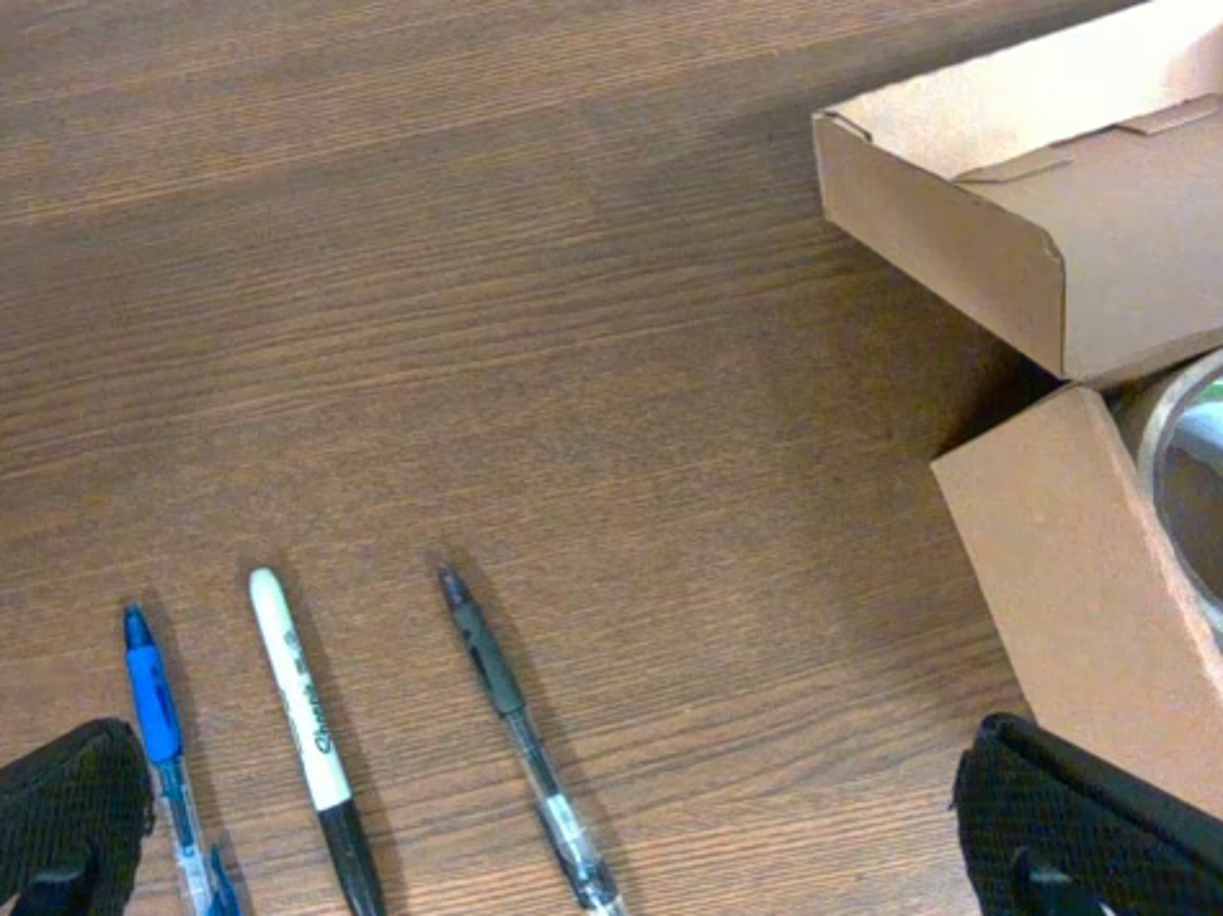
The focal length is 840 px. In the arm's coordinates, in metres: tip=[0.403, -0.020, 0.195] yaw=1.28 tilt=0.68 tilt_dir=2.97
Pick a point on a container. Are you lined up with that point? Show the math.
Container: pixel (1082, 594)
Spot straight below the gripper: (615, 686)
Error right in the image ≈ 0.130 m
Error up in the image ≈ 0.029 m
Image right, in the arm's axes = (cos(yaw), sin(yaw)) = (cos(1.28), sin(1.28)) = (0.287, 0.958)
Image up, in the arm's axes = (-sin(yaw), cos(yaw)) = (-0.958, 0.287)
Move = error right × image right + error up × image up = 0.130 × (0.287, 0.958) + 0.029 × (-0.958, 0.287) = (0.010, 0.133) m
Goal = tip + move = (0.403, -0.020) + (0.010, 0.133) = (0.413, 0.113) m
Length of the move = √(0.010² + 0.133²) = 0.133 m
Lined up (within 0.02 m)? 0.133 ≥ 0.02, so no
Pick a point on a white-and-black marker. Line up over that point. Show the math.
White-and-black marker: pixel (300, 723)
Spot straight below the gripper: (615, 686)
Error right in the image ≈ -0.108 m
Error up in the image ≈ -0.013 m
Image right, in the arm's axes = (cos(yaw), sin(yaw)) = (cos(1.28), sin(1.28)) = (0.287, 0.958)
Image up, in the arm's axes = (-sin(yaw), cos(yaw)) = (-0.958, 0.287)
Move = error right × image right + error up × image up = -0.108 × (0.287, 0.958) + (-0.013) × (-0.958, 0.287) = (-0.019, -0.107) m
Goal = tip + move = (0.403, -0.020) + (-0.019, -0.107) = (0.384, -0.127) m
Length of the move = √((-0.019)² + (-0.107)²) = 0.109 m
Already lined up (within 0.02 m)? 0.109 ≥ 0.02, so no
